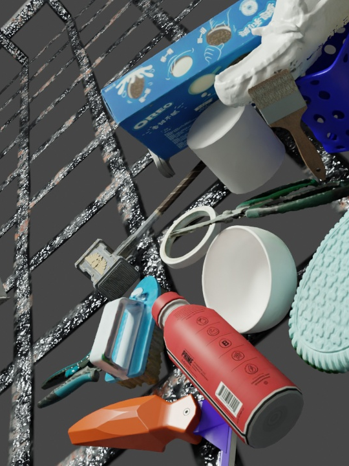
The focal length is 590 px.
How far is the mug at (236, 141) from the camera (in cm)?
76.6
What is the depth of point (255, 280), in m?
0.554
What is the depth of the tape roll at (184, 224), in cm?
76.6
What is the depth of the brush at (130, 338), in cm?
67.2
